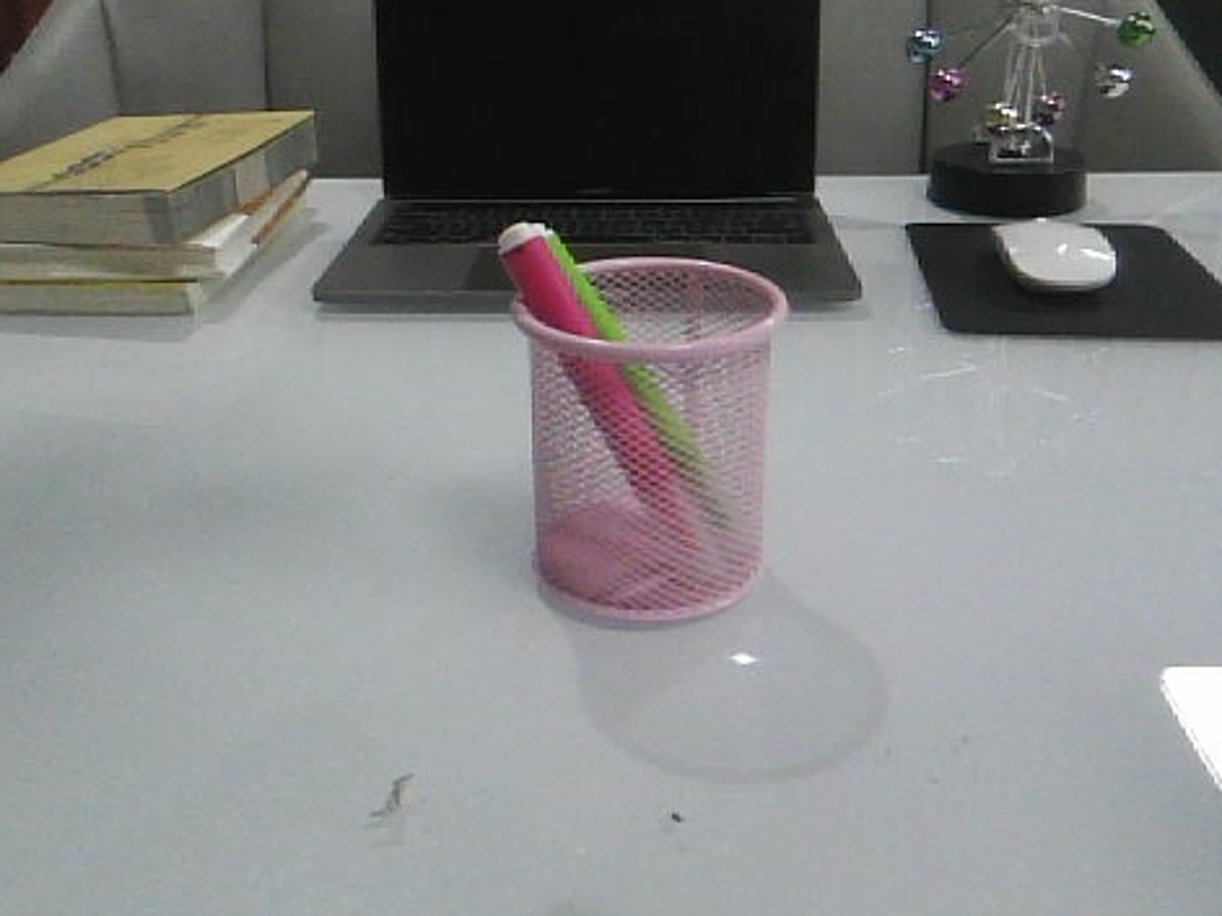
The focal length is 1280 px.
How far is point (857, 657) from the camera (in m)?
0.406
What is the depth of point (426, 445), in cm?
55.3
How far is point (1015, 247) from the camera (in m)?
0.717
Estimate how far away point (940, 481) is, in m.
0.516
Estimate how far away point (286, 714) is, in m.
0.382
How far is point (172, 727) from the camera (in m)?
0.376
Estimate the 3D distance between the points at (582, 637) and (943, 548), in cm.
14.2
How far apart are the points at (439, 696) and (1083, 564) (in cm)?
23.4
